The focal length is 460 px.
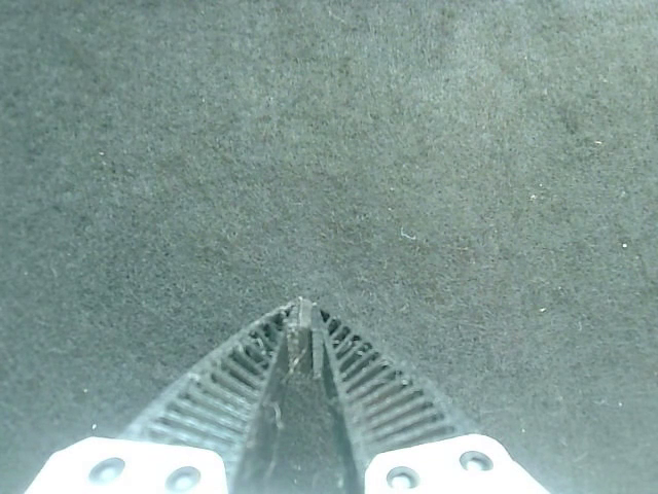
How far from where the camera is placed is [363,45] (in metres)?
0.15

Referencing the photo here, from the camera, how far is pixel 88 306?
0.14m

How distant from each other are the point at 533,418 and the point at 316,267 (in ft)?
0.25

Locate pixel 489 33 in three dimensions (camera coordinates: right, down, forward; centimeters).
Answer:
(4.8, -6.8, 14.7)

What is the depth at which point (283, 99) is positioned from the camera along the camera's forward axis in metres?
0.14

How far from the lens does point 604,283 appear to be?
0.445ft

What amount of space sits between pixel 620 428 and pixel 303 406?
8.9 cm

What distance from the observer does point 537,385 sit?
13.3 centimetres

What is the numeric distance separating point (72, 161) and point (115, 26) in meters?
0.05

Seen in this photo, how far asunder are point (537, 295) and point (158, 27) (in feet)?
0.47

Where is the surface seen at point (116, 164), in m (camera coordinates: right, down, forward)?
(-0.069, -0.026, 0.144)

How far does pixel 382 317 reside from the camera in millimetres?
136

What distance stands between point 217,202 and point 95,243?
0.04 metres

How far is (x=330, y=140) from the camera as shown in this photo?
144 millimetres

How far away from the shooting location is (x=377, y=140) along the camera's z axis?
0.14 metres

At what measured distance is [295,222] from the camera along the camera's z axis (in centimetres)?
14.0

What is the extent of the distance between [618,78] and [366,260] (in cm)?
9.7

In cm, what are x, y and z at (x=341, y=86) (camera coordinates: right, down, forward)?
(0.1, -5.0, 14.6)
